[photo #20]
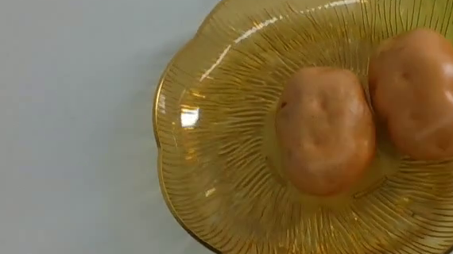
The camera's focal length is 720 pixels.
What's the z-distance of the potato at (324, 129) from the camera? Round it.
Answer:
0.45 metres
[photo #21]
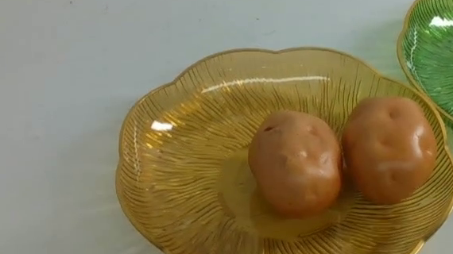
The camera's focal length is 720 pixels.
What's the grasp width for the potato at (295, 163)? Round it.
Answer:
0.06 metres
